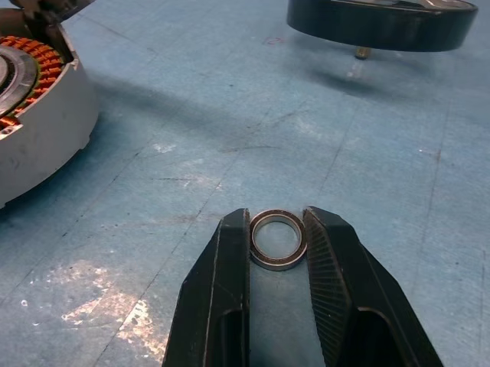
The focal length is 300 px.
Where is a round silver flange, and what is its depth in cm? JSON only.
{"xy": [278, 264], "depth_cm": 9.7}
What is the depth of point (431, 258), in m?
0.104
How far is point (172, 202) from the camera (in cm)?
11.3
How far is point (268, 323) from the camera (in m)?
0.089
